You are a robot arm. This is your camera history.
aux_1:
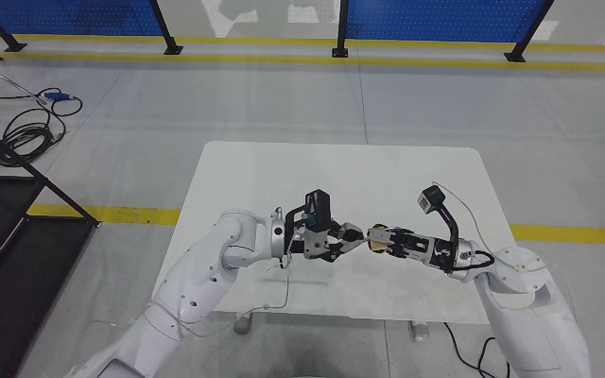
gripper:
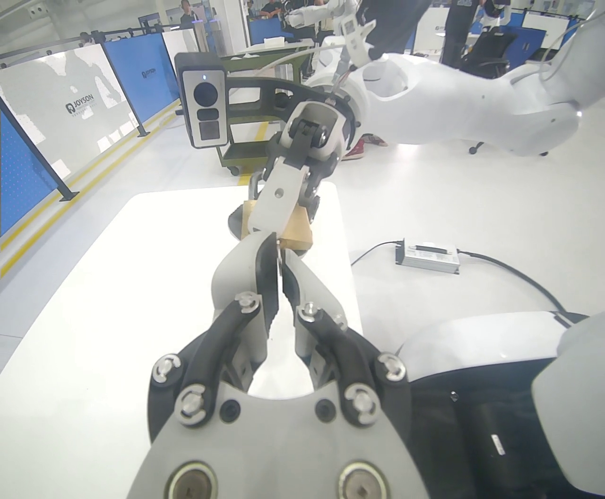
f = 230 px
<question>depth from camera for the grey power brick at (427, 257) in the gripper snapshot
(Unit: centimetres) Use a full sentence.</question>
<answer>In camera coordinates, the grey power brick at (427, 257) in the gripper snapshot has a depth of 106 centimeters.</answer>
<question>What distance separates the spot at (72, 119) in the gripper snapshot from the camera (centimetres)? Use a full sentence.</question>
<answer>Measured from the camera, the spot at (72, 119) in the gripper snapshot is 197 centimeters away.</answer>
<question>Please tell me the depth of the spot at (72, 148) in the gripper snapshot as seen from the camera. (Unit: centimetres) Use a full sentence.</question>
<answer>The spot at (72, 148) in the gripper snapshot has a depth from the camera of 201 centimeters.</answer>
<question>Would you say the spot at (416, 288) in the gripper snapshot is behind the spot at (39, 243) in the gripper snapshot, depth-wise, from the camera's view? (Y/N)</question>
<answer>N</answer>
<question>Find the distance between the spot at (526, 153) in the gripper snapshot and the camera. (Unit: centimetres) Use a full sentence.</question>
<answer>The distance between the lens and the spot at (526, 153) in the gripper snapshot is 32 centimeters.</answer>
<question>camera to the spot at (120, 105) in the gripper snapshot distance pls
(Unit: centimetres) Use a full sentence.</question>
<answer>From where the picture was taken, the spot at (120, 105) in the gripper snapshot is about 255 centimeters away.</answer>
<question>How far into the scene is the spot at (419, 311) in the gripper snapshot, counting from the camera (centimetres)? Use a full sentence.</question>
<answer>Measured from the camera, the spot at (419, 311) in the gripper snapshot is 97 centimeters away.</answer>
